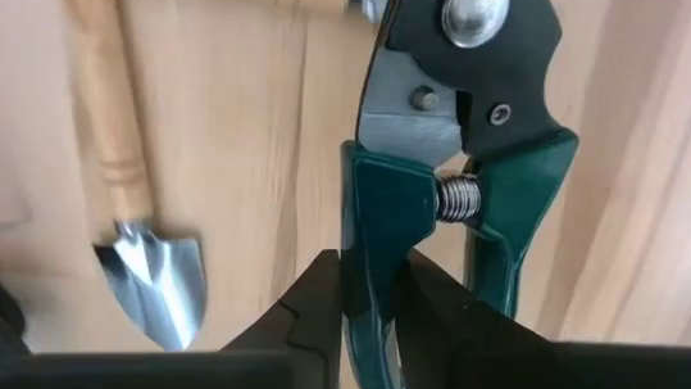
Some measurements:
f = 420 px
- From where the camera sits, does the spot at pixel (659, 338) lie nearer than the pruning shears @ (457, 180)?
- No
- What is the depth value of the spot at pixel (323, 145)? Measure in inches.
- ~6.8 in
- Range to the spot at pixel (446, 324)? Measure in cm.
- ~6.7 cm
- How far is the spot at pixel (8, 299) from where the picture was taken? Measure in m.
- ~0.185 m
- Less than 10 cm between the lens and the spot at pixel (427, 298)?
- Yes
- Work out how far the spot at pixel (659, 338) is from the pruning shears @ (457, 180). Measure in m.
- ~0.208 m
